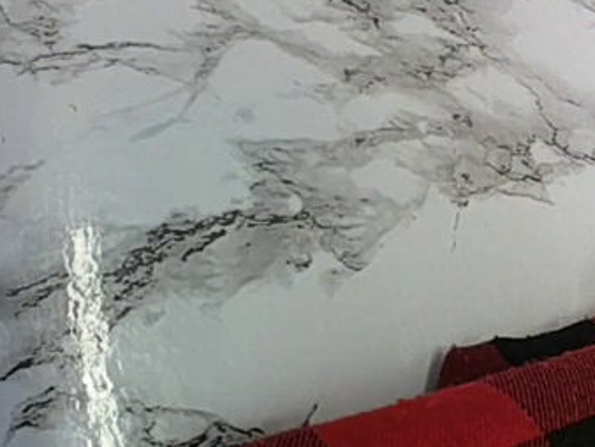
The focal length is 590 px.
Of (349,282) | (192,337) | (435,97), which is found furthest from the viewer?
(435,97)

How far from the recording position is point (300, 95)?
0.550 ft

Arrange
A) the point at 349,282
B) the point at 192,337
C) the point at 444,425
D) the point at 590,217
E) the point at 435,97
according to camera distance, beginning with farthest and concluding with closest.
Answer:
the point at 590,217
the point at 435,97
the point at 349,282
the point at 192,337
the point at 444,425

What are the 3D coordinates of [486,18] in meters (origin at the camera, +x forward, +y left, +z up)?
(0.216, -0.072, 0.082)

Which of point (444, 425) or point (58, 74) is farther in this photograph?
point (58, 74)

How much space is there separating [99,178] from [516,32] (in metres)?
0.172

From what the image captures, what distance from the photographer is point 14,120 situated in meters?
0.132

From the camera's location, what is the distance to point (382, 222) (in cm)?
16.8

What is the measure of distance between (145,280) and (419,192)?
86 mm

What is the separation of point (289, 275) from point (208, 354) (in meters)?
0.030

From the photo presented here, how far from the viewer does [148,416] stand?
0.126 m

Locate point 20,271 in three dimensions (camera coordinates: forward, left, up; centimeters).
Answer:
(12.4, 6.2, -0.9)

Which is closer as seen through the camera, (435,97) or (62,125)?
(62,125)

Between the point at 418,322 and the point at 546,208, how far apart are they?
2.93 inches

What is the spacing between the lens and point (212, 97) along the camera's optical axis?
15.6 cm

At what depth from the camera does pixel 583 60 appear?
0.239m

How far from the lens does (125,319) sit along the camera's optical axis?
0.131 meters

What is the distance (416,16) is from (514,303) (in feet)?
0.340

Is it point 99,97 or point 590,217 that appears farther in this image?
point 590,217

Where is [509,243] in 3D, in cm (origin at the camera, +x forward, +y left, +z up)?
(18.7, -7.0, -0.6)

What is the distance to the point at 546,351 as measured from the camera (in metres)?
0.169

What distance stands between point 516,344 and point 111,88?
0.449 feet

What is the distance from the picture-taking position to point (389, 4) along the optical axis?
19.4 cm
